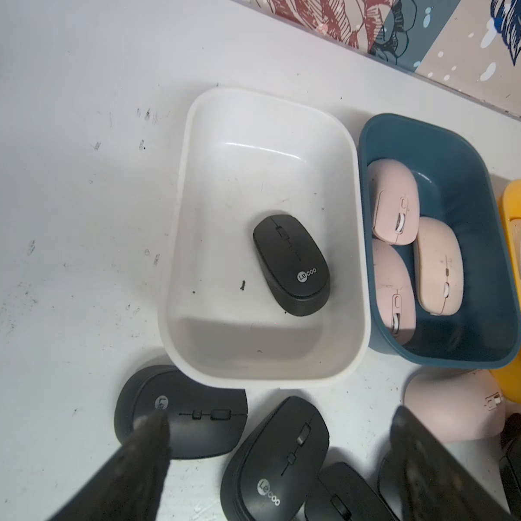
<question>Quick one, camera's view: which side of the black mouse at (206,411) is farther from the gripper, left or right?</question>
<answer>Left</answer>
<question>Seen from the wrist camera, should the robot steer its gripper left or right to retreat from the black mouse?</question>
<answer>Right</answer>
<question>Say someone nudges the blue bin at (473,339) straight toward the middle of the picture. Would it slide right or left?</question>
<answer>Left</answer>
